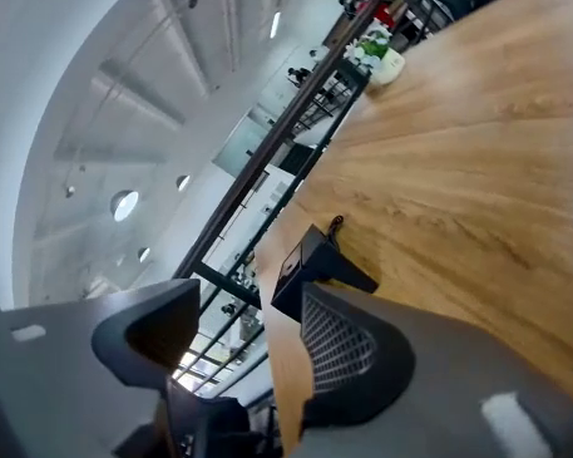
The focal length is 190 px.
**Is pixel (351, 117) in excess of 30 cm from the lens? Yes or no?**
yes

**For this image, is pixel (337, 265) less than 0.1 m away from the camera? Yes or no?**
no

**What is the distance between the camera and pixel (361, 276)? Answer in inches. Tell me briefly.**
Pixel (361, 276) sits 10.4 in from the camera.

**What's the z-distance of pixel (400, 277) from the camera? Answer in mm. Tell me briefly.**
Relative to the camera, pixel (400, 277) sits at a depth of 247 mm.

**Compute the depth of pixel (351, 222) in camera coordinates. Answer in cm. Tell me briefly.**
From the viewpoint of this photo, pixel (351, 222) is 39.8 cm away.

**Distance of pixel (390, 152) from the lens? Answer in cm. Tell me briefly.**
Pixel (390, 152) is at a depth of 39.0 cm.

